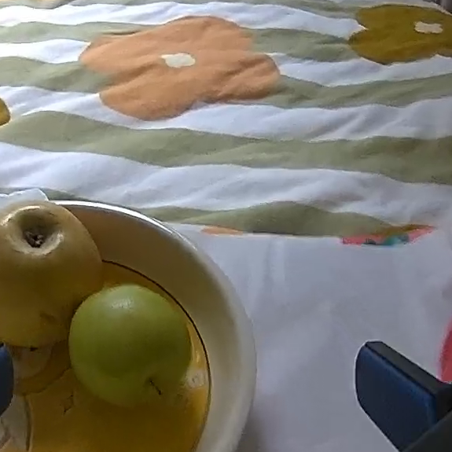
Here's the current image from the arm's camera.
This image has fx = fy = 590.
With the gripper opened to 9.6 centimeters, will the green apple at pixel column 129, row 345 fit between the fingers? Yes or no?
Yes.
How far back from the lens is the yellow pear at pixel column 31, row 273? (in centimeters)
26.1 centimeters from the camera.
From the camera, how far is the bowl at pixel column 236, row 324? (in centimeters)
Depth: 26.7 centimeters.
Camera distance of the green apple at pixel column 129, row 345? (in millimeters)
Estimated at 244 millimeters.
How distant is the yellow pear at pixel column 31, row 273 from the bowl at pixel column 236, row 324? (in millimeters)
Just about 97 millimeters.
